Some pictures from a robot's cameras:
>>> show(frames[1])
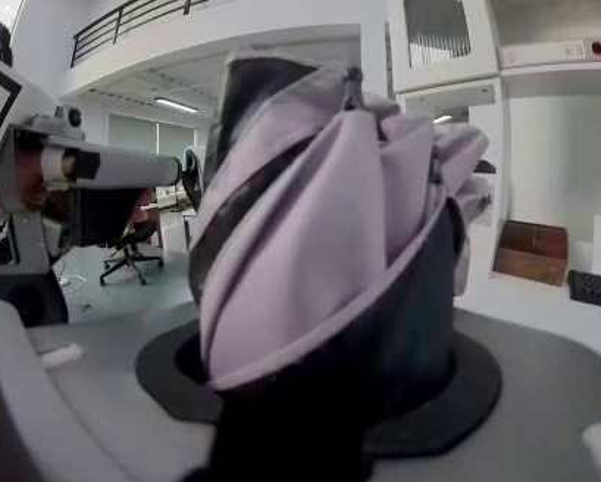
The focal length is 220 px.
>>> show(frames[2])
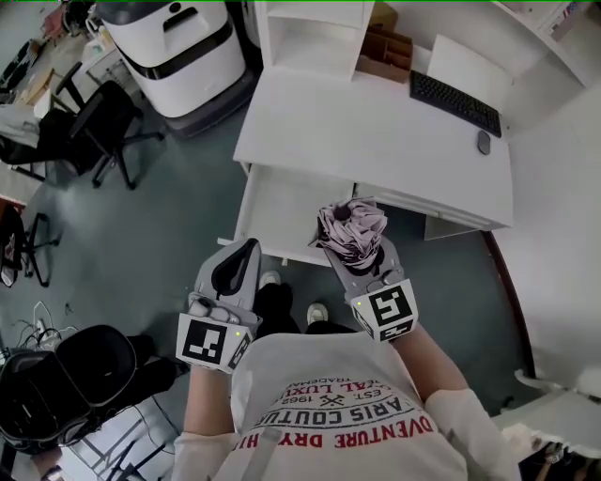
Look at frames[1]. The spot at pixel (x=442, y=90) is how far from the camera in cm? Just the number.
44.8
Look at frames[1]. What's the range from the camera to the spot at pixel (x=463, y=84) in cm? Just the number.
39.8
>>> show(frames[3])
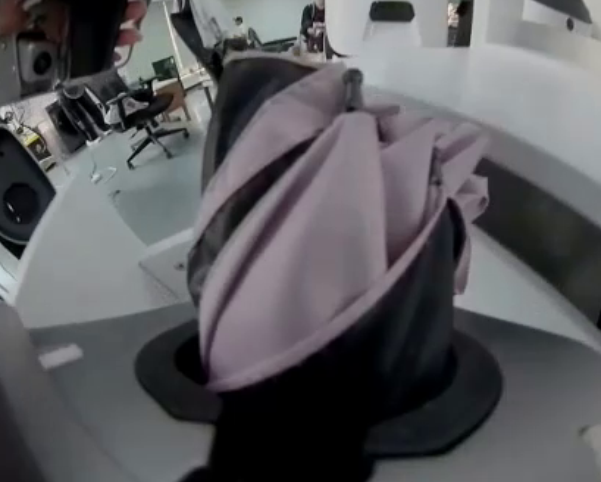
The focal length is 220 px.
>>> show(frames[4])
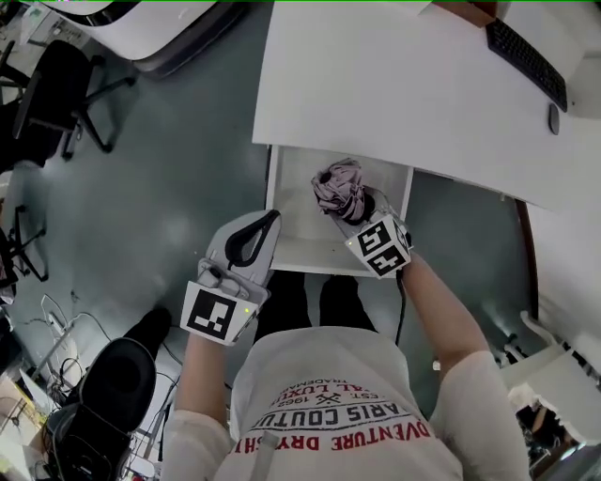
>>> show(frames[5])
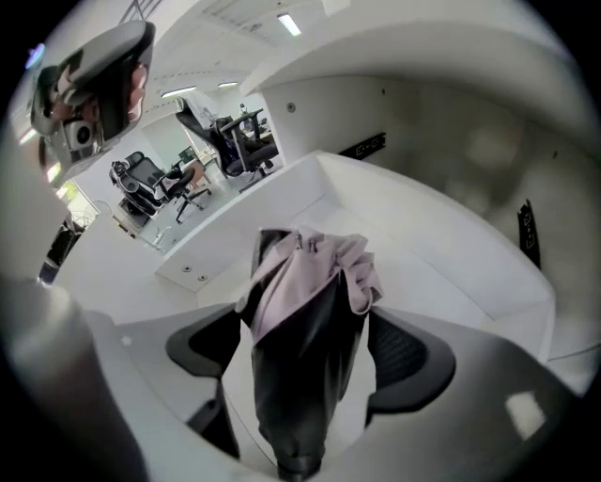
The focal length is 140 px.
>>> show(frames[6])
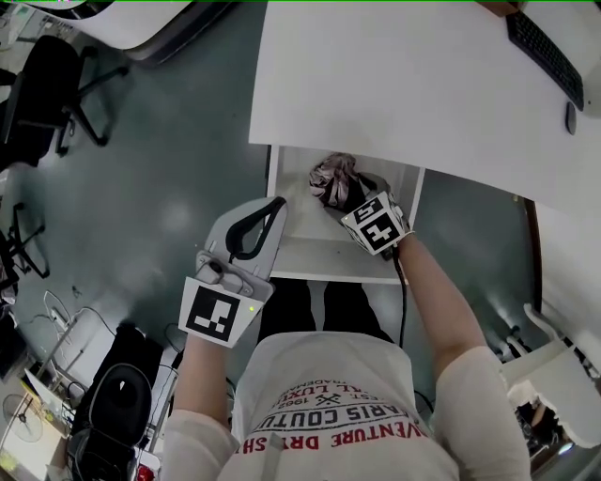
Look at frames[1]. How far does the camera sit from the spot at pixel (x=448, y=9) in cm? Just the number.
32.3
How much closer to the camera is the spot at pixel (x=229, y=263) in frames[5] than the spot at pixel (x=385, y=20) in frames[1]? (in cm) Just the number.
101.7
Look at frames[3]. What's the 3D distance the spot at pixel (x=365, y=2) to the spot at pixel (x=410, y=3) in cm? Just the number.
17.9
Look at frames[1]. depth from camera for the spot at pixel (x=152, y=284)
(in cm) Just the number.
196.5
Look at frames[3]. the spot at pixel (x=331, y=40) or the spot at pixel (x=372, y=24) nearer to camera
spot at pixel (x=372, y=24)
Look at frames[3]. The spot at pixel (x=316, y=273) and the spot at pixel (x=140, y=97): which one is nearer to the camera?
spot at pixel (x=316, y=273)
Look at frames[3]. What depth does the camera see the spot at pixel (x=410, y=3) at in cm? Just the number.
47.3
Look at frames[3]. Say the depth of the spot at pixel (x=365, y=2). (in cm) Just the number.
51.5
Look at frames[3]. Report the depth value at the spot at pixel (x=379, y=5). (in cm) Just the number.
51.0
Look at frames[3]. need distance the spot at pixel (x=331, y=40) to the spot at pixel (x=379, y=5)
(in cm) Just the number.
26.2
